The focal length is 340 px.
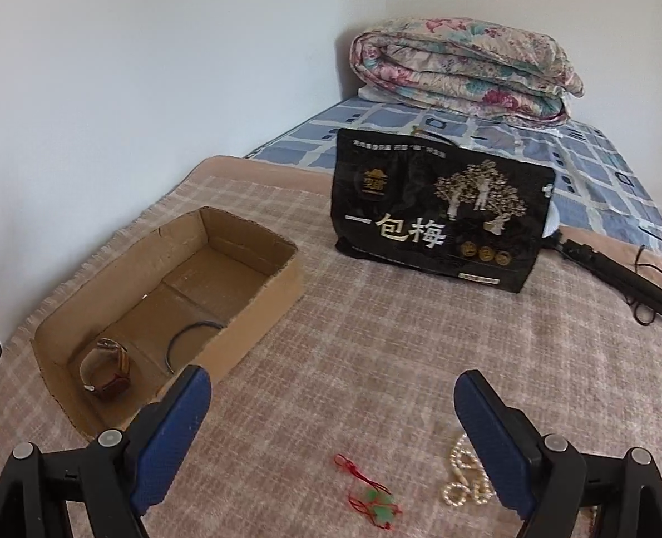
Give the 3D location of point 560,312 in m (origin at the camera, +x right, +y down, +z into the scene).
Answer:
(0.264, 0.049, 0.328)

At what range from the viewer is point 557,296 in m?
0.348

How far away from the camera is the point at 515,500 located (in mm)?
59

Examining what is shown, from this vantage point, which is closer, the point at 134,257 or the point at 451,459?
the point at 451,459

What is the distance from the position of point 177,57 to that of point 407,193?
1.551 feet

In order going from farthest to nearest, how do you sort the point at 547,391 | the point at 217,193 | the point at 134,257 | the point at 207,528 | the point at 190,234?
the point at 217,193 > the point at 190,234 > the point at 134,257 > the point at 547,391 > the point at 207,528

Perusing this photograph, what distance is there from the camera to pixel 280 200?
1.719ft

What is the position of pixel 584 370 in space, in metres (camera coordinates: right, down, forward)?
(0.261, 0.103, 0.269)

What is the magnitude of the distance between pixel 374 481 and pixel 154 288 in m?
0.321

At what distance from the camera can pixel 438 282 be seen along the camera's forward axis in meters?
0.377

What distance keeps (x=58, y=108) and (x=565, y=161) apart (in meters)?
1.075

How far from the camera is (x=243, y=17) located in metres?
0.567

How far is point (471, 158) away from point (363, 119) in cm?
67.7

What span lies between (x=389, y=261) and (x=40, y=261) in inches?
19.33

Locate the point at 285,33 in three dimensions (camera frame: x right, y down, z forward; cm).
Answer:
(-11.4, -59.3, 70.8)

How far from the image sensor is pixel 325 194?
527 mm

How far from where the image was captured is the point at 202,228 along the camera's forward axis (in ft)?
1.346

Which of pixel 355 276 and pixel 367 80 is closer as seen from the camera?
pixel 355 276

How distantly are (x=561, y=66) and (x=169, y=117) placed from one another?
101.1cm

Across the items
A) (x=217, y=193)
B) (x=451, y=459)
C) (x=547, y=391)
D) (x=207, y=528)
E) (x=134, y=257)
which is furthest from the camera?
(x=217, y=193)

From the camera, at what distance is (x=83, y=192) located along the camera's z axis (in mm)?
404

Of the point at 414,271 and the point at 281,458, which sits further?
the point at 414,271

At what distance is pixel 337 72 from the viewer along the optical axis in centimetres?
101.2
